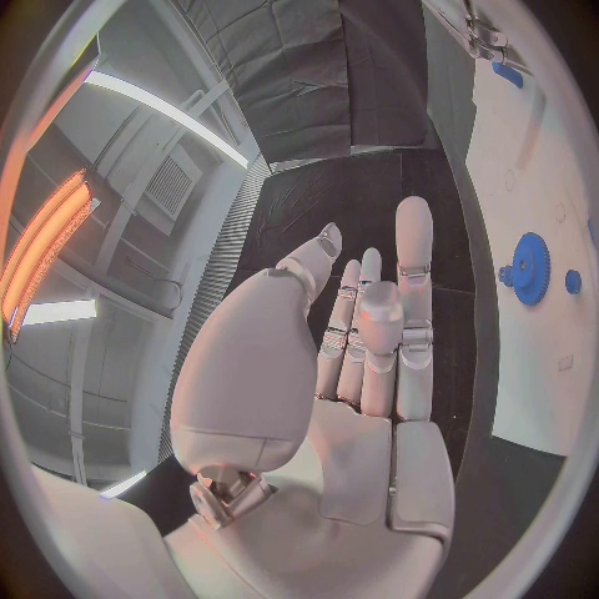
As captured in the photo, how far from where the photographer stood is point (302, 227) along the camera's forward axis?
1023 mm

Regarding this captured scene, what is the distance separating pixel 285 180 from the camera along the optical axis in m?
1.271

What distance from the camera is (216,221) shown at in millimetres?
1549

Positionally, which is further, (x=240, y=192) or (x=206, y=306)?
(x=240, y=192)

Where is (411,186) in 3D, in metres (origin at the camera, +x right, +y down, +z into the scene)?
(0.693, -0.593, 0.854)

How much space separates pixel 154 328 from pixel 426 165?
258.8 centimetres

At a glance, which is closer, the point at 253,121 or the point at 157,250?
the point at 253,121

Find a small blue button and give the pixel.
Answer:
[573,283]

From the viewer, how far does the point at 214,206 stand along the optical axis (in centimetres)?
166.6

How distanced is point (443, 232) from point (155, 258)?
2460 millimetres

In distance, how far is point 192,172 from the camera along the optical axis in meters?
1.582

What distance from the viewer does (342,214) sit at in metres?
0.952

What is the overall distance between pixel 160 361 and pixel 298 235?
1.536 metres

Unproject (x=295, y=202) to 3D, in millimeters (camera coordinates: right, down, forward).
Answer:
(-54, -568, 1124)

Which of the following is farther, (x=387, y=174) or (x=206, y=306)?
(x=206, y=306)

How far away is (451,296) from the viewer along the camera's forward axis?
0.618 meters

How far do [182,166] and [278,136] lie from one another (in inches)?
48.82

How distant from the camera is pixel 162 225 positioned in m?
1.408
